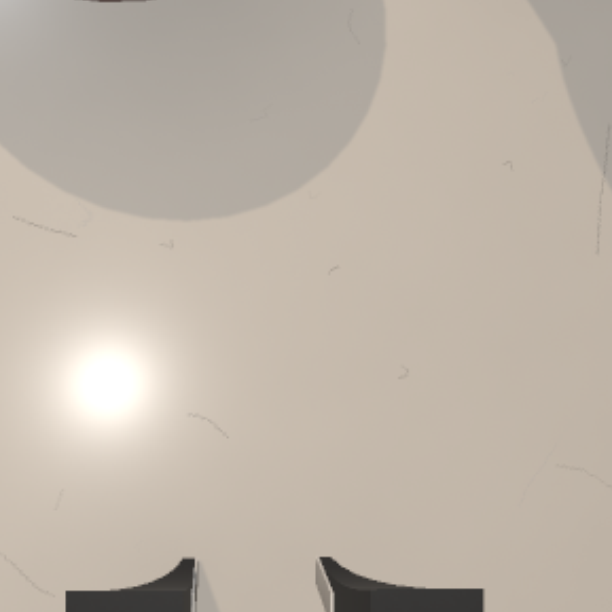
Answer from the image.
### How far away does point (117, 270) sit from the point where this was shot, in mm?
125 mm

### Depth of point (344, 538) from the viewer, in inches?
5.4 in

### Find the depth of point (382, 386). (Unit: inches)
5.7 in

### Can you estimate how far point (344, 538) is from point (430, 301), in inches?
2.8 in

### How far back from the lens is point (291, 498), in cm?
13.3 cm

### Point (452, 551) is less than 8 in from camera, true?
yes

